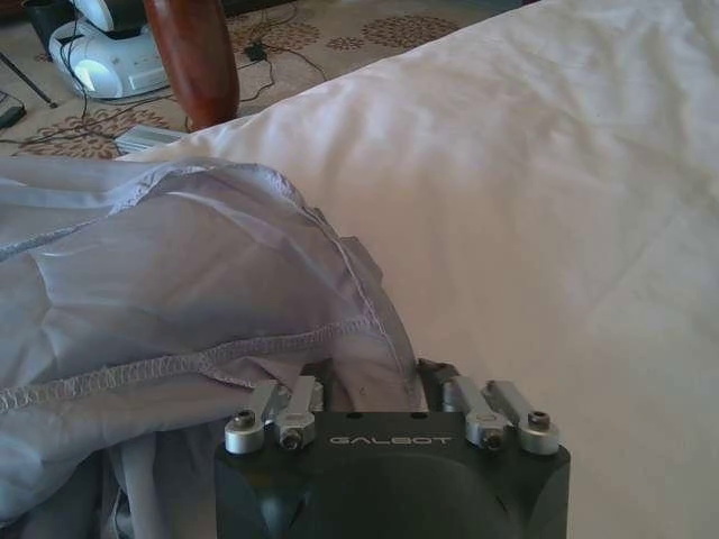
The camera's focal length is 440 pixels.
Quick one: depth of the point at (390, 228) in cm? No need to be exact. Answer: About 34 centimetres from the camera.
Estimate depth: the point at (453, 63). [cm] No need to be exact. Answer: I'd say 55 centimetres.
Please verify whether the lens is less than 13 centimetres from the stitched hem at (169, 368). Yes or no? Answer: No
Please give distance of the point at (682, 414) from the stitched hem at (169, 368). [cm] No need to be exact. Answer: They're about 26 centimetres apart.
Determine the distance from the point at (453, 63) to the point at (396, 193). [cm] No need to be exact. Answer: Estimated: 28 centimetres.
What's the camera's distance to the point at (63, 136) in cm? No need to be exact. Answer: It's roughly 174 centimetres from the lens.
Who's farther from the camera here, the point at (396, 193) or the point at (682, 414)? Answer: The point at (396, 193) is the more distant one.
